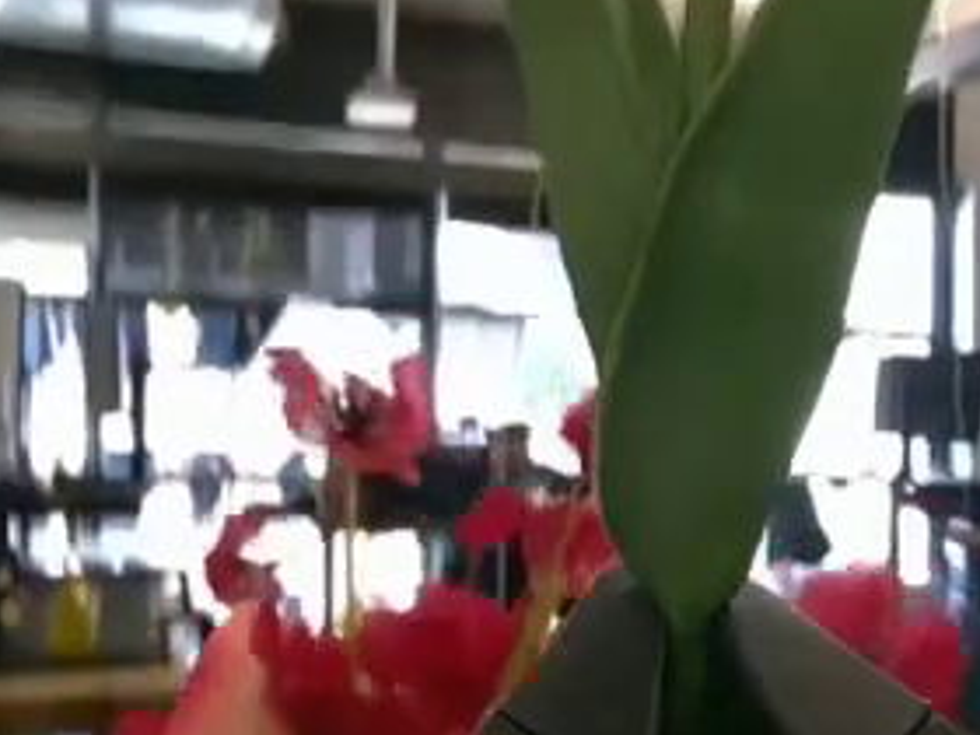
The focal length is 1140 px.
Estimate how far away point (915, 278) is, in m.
4.56
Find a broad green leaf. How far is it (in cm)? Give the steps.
Pixel: (729, 327)
Endpoints: (677, 168), (864, 228)
Apparent span = √((864 - 677)² + (228 - 168)²) = 196 px
Real span ≈ 1.7 cm
Distance from the camera = focal length · real span / apparent span = 1140 · 1.7 / 196 = 9.9 cm
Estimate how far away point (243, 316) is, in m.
4.69
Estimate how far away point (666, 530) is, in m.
0.10
